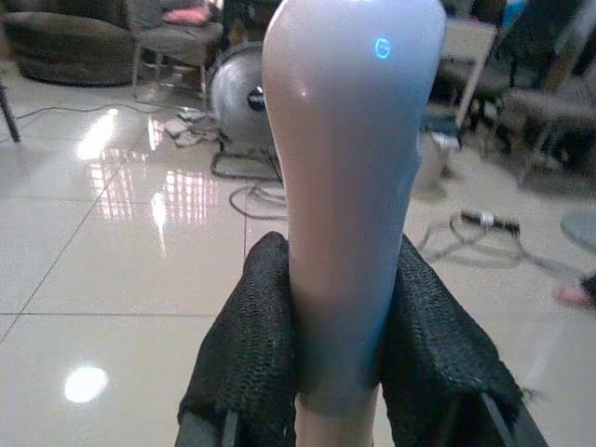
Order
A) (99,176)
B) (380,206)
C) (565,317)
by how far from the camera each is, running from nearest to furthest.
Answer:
1. (380,206)
2. (565,317)
3. (99,176)

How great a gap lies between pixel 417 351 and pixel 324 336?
0.016 m

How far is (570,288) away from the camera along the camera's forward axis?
1191mm

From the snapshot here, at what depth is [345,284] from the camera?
63mm

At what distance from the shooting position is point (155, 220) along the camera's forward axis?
1214 mm

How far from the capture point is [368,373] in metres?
0.074

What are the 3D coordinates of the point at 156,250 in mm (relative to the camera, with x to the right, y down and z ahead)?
(-415, 74, 1096)

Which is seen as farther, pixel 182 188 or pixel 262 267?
pixel 182 188

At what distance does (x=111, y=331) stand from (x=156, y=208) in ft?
1.682

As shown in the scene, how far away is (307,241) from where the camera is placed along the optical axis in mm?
62

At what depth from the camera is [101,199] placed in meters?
1.268

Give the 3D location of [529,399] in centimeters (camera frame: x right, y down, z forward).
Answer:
(51.0, 38.8, 84.4)

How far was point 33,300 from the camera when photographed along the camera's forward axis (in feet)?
2.950

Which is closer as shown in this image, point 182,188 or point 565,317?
point 565,317

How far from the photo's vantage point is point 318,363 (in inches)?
2.84

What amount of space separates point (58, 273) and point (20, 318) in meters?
0.150

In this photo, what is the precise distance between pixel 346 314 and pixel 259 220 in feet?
4.047

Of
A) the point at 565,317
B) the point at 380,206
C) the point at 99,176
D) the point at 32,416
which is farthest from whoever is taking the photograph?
the point at 99,176

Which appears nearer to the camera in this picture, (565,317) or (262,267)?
(262,267)

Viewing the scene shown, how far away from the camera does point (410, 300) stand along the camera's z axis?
6.8 centimetres

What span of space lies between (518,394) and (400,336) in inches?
0.77

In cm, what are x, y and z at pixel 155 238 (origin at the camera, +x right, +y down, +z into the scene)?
(-43.7, 4.1, 113.9)

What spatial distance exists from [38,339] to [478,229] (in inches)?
54.88
